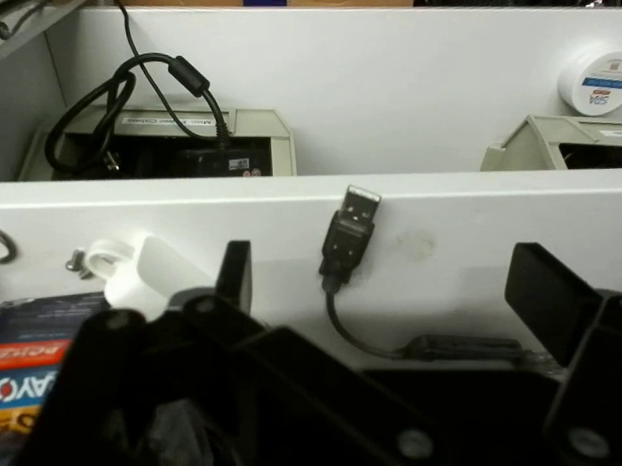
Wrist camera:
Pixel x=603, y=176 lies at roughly 0.192 meters from the camera.
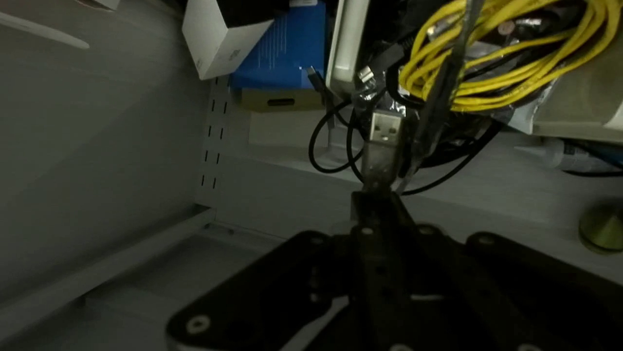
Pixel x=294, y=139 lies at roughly 0.508 meters from the camera.
